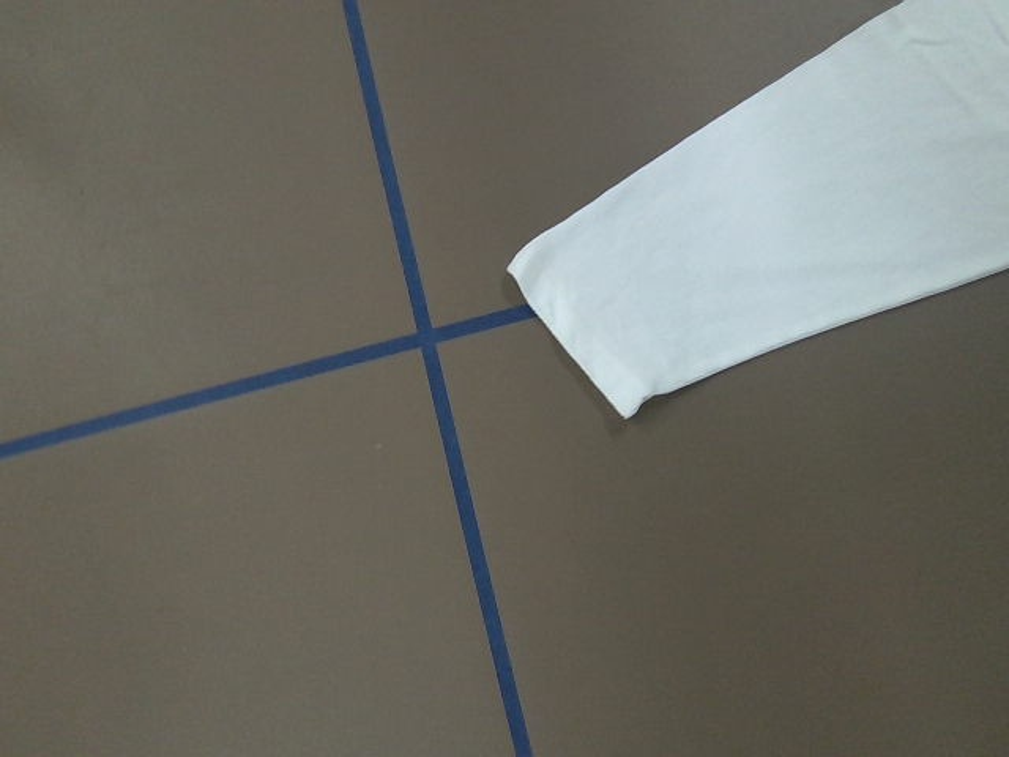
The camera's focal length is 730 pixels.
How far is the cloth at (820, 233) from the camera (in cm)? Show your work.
True size ≈ 15.8 cm
Endpoints: (739, 106), (871, 312)
Size in pixels = √((871 - 739)² + (312 - 106)²) = 245 px
Distance from the camera = focal length · true size / size in pixels = 730 · 15.8 / 245 = 47.1 cm
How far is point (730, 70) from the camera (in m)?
0.484
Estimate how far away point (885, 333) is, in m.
0.458
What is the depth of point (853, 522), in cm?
44.6
